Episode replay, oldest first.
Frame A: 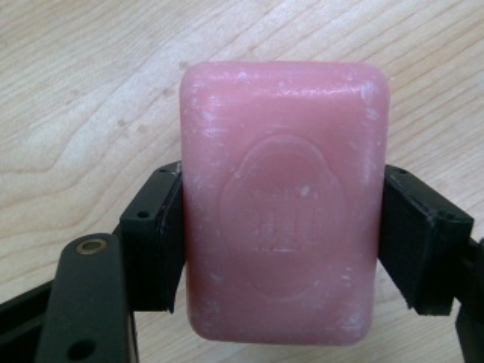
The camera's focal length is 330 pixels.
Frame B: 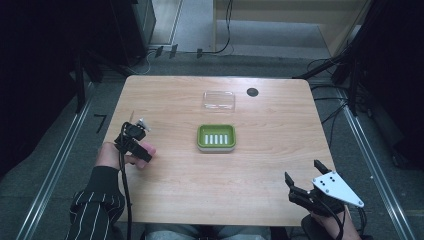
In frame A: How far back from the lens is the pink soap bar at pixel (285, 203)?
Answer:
73 millimetres.
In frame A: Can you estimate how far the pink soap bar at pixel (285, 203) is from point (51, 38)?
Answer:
114 millimetres.
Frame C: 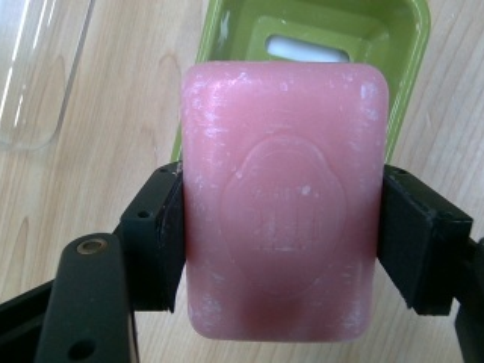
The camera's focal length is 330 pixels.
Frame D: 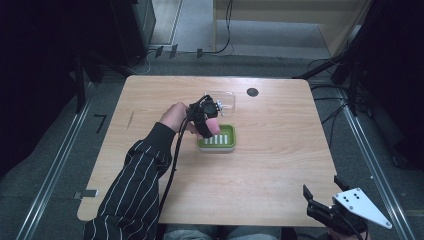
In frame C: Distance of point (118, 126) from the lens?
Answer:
187 millimetres.
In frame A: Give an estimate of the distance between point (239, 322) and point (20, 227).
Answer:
110 millimetres.
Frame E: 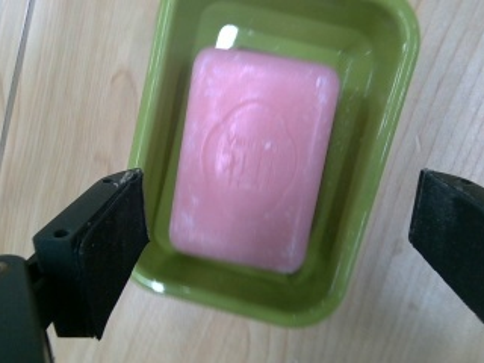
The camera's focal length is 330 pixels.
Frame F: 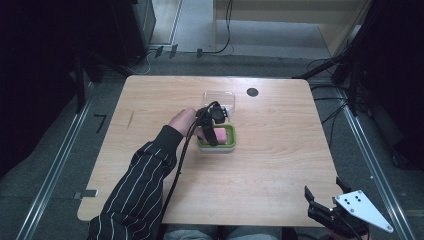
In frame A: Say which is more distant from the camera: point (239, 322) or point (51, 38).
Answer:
Point (51, 38).
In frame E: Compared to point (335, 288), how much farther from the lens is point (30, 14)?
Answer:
35 millimetres.
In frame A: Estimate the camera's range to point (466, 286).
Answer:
65 millimetres.
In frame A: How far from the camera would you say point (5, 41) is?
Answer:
126 millimetres.
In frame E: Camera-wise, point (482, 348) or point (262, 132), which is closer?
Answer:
Point (262, 132).
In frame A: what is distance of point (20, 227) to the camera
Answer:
137 millimetres.
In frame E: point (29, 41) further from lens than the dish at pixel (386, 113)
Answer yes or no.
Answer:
Yes.
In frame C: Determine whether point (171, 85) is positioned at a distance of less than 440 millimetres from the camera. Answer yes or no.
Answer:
Yes.
